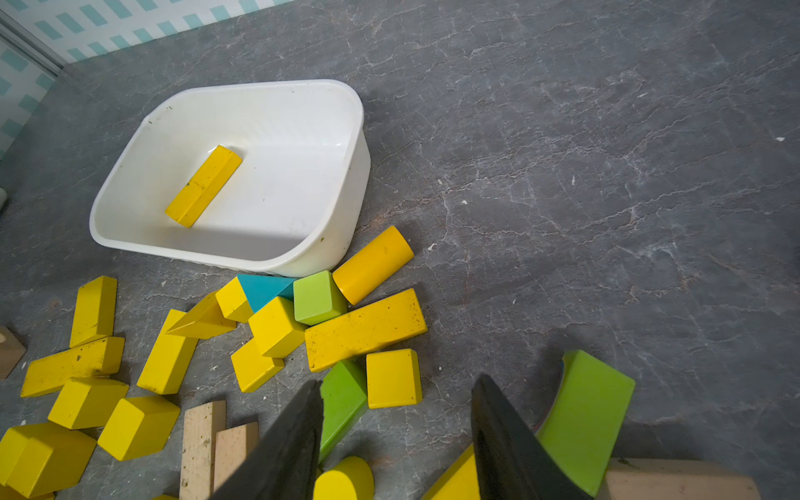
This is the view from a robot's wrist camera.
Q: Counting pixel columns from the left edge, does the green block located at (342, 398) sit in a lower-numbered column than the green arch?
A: Yes
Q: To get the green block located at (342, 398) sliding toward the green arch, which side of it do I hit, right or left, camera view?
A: Left
